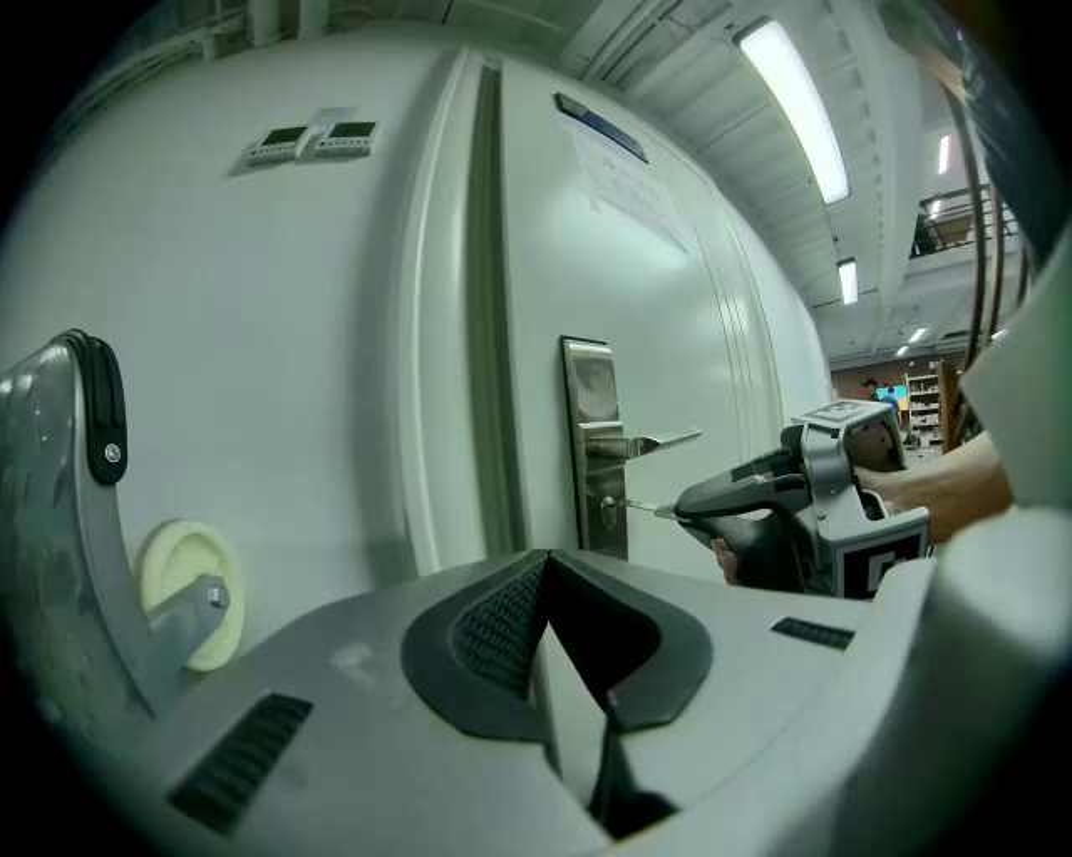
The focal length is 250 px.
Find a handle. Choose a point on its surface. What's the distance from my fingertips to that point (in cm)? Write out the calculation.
Where the fingertips would meet: pixel (559, 543), depth: about 11.0 cm
Handle: pixel (615, 447), depth: about 24.7 cm
Forward = object depth - fingertip depth = 24.7 - 11.0 = 13.7 cm
Right of the fingertips: about 6.6 cm
Down from the fingertips: about -3.3 cm
Distance = sqrt(forward^2 + right^2 + down^2) = sqrt(13.7^2 + 6.6^2 + (-3.3)^2) = 15.6 cm
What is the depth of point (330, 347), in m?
0.190
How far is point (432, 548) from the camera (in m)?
0.208
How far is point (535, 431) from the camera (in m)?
0.249
